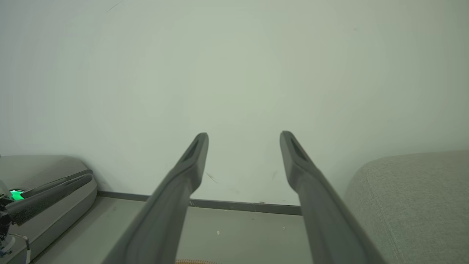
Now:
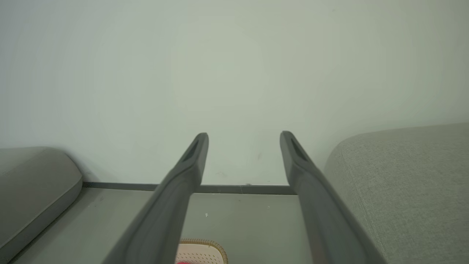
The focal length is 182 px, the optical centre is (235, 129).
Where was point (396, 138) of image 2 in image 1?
[427, 164]
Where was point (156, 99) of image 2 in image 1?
[172, 114]
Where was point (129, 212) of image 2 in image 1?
hidden
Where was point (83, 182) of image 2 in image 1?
[98, 191]
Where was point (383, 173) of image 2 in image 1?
[414, 205]
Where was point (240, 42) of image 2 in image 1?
[258, 60]
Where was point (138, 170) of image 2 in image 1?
[151, 182]
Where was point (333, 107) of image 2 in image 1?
[355, 126]
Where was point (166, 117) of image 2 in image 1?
[181, 132]
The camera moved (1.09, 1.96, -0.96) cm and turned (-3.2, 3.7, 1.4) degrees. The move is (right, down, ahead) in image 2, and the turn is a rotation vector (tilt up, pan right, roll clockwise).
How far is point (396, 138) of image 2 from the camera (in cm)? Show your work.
Same point in image 1: (427, 164)
Lens distortion: too large to triangulate
Depth by eye ≈ 34.3 cm
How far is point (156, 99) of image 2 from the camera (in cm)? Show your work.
Same point in image 1: (172, 114)
Lens distortion: small
Corrected for the turn = (172, 114) rotated by (3.2, -3.7, -1.4) degrees = (158, 105)
Shift in y = 105 - 99 = 6 px, too small to triangulate
Depth by eye ≈ 63.9 cm
